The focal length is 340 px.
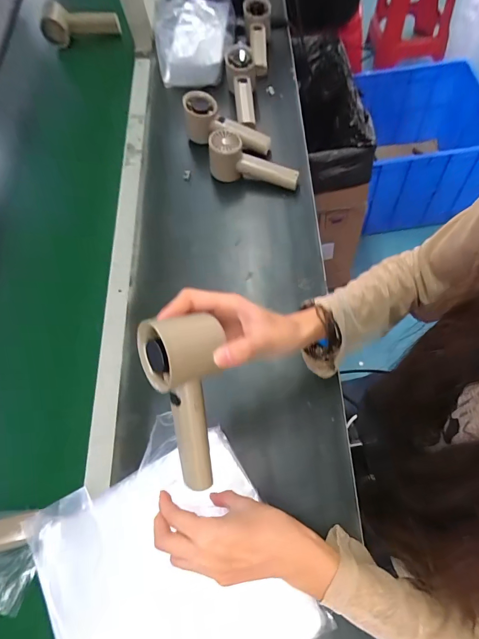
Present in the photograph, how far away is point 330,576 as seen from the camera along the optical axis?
26.3cm

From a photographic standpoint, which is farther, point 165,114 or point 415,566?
point 165,114

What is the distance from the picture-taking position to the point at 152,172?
27.02 inches

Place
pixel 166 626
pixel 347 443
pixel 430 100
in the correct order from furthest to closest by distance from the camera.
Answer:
pixel 430 100
pixel 347 443
pixel 166 626

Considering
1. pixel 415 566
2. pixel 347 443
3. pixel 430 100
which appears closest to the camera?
pixel 415 566

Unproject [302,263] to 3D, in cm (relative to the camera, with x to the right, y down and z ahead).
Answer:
(10.6, -8.2, 56.5)

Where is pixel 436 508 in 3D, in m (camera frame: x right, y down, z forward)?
(0.160, 0.154, 0.240)

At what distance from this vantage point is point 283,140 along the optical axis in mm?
819

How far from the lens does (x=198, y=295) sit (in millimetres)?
321

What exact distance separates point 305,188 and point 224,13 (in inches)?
19.65

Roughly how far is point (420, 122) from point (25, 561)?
1.90m

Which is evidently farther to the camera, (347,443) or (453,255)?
(347,443)

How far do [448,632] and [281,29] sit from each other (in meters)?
1.10

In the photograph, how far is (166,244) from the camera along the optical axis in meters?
0.60

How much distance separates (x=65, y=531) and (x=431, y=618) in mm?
381

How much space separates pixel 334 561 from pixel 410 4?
2.45 m

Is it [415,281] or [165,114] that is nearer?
[415,281]

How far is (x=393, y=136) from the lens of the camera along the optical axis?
1.56 m

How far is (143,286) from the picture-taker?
55.8 cm

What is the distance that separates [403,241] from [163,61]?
110.2cm

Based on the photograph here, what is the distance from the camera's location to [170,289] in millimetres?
560

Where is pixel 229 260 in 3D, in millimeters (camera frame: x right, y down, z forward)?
(-11, -85, 578)

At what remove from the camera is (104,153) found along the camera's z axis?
1041 mm
